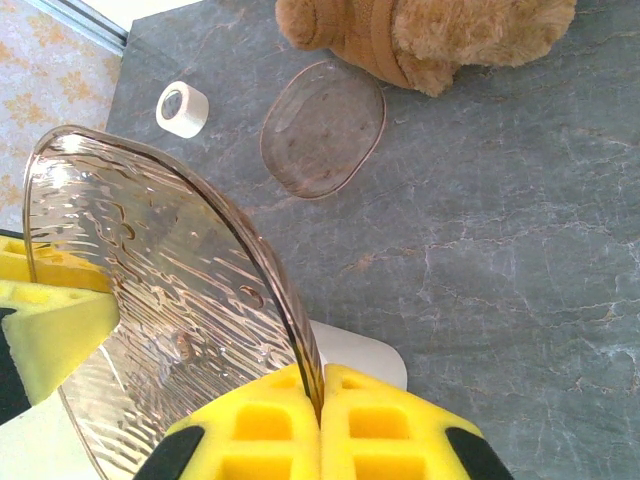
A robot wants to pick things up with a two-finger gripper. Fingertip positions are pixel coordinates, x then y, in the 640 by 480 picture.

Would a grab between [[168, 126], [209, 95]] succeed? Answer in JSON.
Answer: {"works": true}

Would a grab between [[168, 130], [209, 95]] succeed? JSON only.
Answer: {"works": true}

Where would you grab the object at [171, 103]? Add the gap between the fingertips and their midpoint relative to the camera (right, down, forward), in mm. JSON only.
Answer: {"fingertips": [[175, 141], [201, 84]], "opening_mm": 88, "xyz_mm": [-190, -172, 544]}

